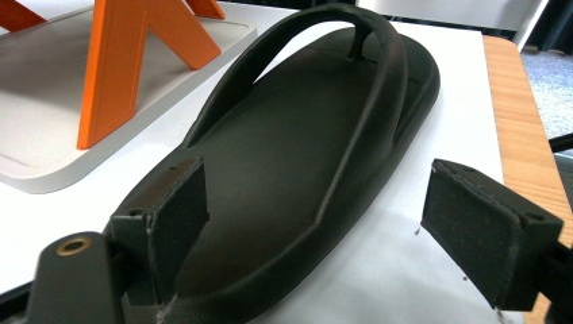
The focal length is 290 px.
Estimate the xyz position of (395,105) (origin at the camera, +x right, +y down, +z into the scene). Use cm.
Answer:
(5.5, -2.8, 14.8)

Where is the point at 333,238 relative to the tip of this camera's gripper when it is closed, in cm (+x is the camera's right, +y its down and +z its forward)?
(1.1, 2.6, 1.2)

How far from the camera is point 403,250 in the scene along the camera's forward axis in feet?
0.451

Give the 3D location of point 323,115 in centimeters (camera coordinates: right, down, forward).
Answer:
(2.3, -2.9, 18.4)

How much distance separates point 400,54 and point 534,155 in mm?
135

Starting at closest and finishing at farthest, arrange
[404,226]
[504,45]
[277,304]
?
[277,304] → [404,226] → [504,45]

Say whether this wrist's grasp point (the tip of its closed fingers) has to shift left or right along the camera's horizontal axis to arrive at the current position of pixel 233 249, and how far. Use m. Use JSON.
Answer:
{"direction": "left", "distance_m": 0.031}

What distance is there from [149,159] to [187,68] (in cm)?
10.1

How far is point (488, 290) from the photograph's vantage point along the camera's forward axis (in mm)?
74

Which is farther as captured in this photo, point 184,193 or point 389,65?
point 389,65

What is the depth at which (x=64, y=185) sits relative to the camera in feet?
0.538

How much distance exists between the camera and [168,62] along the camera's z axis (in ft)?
0.840

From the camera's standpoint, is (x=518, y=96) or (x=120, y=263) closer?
(x=120, y=263)

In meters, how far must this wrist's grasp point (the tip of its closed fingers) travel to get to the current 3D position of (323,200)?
0.018

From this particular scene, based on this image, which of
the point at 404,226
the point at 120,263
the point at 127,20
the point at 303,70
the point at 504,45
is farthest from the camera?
the point at 504,45

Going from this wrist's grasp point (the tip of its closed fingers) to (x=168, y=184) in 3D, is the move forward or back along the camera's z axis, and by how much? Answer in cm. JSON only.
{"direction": "back", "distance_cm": 3.7}

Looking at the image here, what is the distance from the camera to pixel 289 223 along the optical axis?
0.419 ft

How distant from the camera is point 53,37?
11.96 inches

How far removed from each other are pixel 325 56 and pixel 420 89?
0.085 m

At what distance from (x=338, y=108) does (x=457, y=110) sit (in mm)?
101

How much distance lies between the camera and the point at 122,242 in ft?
0.211

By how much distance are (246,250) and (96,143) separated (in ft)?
0.398

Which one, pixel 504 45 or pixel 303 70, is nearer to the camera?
pixel 303 70

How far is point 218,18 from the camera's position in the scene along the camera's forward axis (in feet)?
1.101

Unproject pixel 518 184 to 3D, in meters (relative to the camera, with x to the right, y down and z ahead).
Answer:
(0.150, 0.015, 0.188)

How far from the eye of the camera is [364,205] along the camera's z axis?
0.138 m

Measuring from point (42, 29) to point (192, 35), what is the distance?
22.1cm
